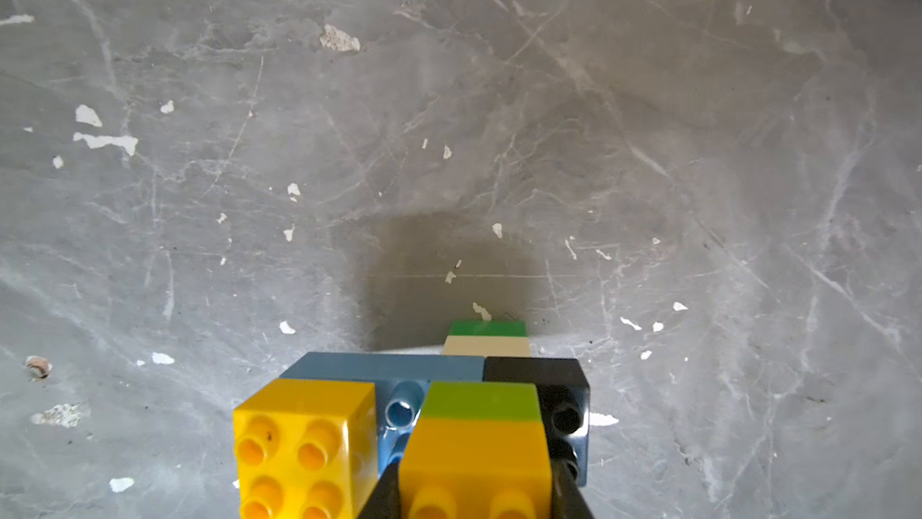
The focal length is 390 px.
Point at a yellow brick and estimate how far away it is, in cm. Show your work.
Position in the image: (305, 428)
Endpoints: (236, 457), (376, 457)
Apparent size = 376 - 236 = 140 px
Real size ~ 3.4 cm
Distance = focal length * real size / apparent size = 390 * 3.4 / 140 = 9.5 cm
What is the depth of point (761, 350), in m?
0.190
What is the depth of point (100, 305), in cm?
16.5
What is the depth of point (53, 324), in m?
0.165
